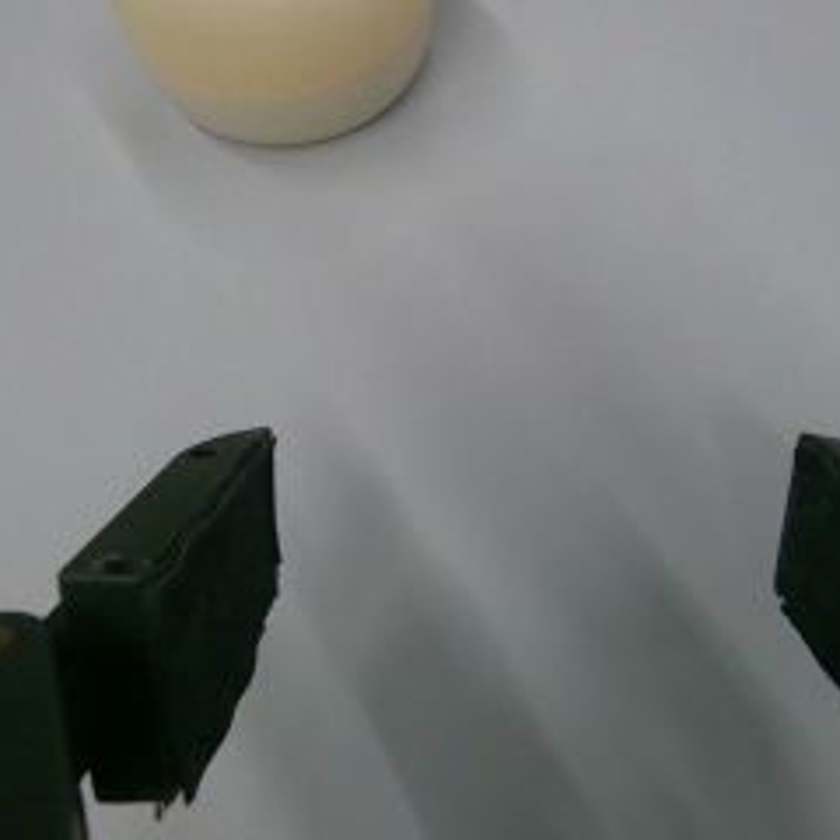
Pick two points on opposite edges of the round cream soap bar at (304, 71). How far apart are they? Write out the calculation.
Physical span: about 5.1 cm
Endpoints: (152, 71), (414, 71)
Span in the image = 414 - 152 = 262 px
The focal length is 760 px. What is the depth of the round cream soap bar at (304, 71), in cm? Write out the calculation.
Depth = focal length * physical span / span in the image = 760 * 5.1 / 262 = 14.8 cm
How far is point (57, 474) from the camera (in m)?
0.135
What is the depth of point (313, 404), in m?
0.138
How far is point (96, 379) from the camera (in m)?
0.142
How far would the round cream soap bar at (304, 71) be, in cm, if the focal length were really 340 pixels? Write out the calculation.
Depth = focal length * physical span / span in the image = 340 * 5.1 / 262 = 6.6 cm
